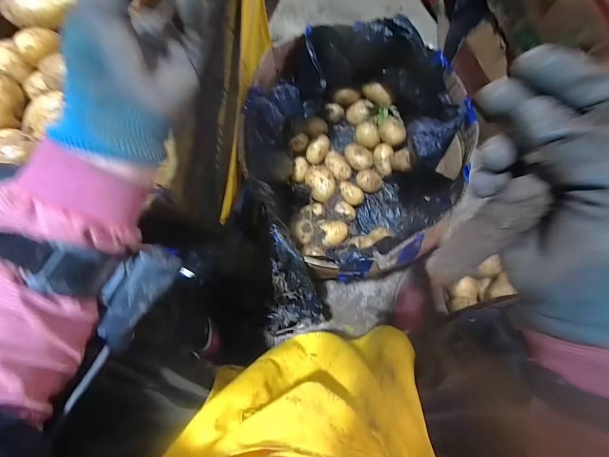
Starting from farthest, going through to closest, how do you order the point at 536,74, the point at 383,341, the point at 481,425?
the point at 383,341 > the point at 481,425 > the point at 536,74

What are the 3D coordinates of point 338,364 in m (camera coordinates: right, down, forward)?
(0.052, 0.204, 0.466)

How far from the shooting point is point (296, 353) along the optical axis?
1.735 ft

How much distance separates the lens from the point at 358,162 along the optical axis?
73.8 cm

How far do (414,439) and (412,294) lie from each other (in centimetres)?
40.3

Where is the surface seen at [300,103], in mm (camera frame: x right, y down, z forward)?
(-7, -253, 618)

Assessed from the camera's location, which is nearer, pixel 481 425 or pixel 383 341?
pixel 481 425

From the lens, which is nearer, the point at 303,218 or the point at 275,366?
the point at 275,366

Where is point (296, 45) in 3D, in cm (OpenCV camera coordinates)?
(-1.6, -35.3, 58.5)

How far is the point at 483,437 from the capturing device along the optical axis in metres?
0.30

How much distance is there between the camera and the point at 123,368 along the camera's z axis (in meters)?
0.31

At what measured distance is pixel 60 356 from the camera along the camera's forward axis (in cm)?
21.9

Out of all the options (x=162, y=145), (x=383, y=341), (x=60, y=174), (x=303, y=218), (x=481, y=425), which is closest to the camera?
(x=60, y=174)

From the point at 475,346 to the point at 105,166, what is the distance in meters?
0.29

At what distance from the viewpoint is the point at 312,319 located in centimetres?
57.9

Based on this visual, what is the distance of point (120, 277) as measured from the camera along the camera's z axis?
0.751 feet

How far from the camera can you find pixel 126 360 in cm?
31.3

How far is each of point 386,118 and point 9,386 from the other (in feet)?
2.46

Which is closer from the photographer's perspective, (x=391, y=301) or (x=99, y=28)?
(x=99, y=28)

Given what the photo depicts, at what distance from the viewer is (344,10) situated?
0.93 m

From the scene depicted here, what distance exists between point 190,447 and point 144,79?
342 mm

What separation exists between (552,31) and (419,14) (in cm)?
57.7

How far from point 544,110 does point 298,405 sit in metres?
0.35
